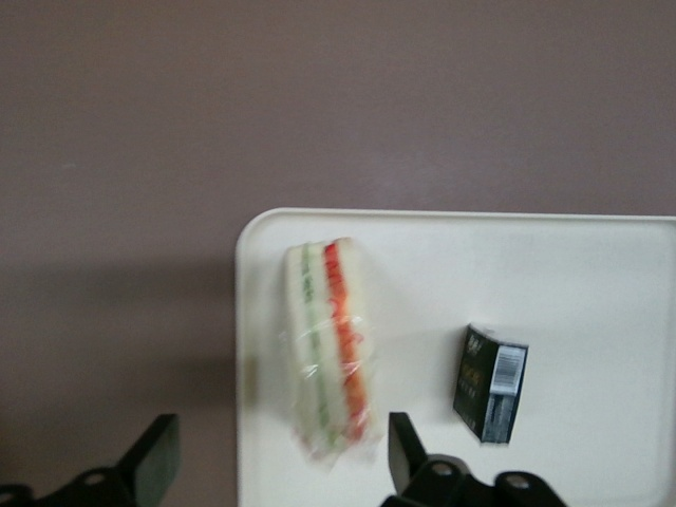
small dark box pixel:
[489, 382]
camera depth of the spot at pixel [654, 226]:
34.1 centimeters
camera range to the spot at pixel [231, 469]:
31.9 centimeters
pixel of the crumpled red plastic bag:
No crumpled red plastic bag in view
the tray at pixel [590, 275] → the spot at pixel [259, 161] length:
28.4 centimeters
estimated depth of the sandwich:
23.8 centimeters
